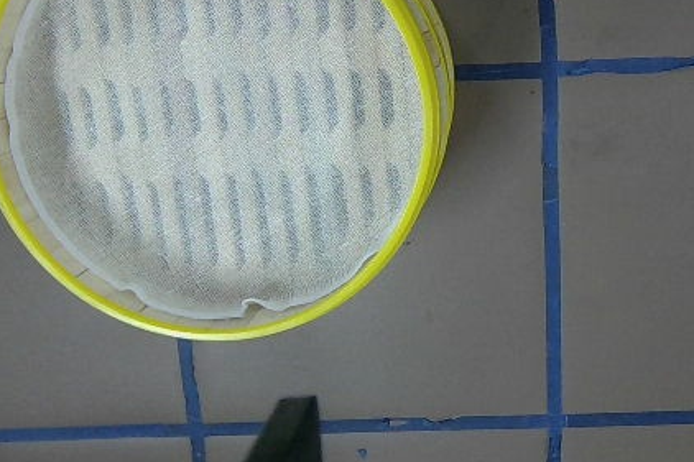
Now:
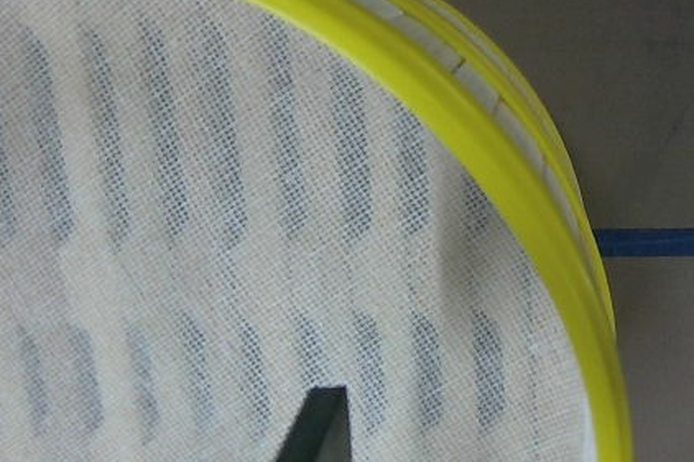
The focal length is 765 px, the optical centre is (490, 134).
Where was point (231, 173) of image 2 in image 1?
[263, 2]
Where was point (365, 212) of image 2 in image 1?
[326, 20]
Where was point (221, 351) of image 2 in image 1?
[258, 90]
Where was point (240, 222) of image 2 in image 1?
[268, 26]
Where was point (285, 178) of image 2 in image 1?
[289, 4]
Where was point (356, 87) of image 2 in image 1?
out of view
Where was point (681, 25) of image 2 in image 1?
out of view
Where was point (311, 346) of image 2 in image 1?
[302, 86]
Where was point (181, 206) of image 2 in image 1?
[240, 18]
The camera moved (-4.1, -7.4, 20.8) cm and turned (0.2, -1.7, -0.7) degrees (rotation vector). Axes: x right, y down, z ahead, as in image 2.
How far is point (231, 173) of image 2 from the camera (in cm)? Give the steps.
Match in image 1: (263, 2)
Lens distortion: small
Corrected for the turn = (263, 2) rotated by (-0.2, 1.7, 0.7) degrees = (289, 3)
Shift in y = 3 - 173 = -170 px
Pixels from centre = 3 - 134 = -131 px
Depth = (focal length * move down - pixels from centre * move ahead) / shift = (765 * (-7.4) - (-131) * 20.8) / (-170) = (-5661 - (-2724.8)) / (-170) = -2936.2 / (-170) = 17.3 cm
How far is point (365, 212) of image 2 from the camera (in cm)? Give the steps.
Match in image 1: (326, 20)
Lens distortion: small
Corrected for the turn = (326, 20) rotated by (-0.2, 1.7, 0.7) degrees = (351, 22)
Shift in y = 22 - 212 = -190 px
Pixels from centre = 22 - 134 = -112 px
Depth = (focal length * move down - pixels from centre * move ahead) / shift = (765 * (-7.4) - (-112) * 20.8) / (-190) = (-5661 - (-2329.6)) / (-190) = -3331.4 / (-190) = 17.5 cm
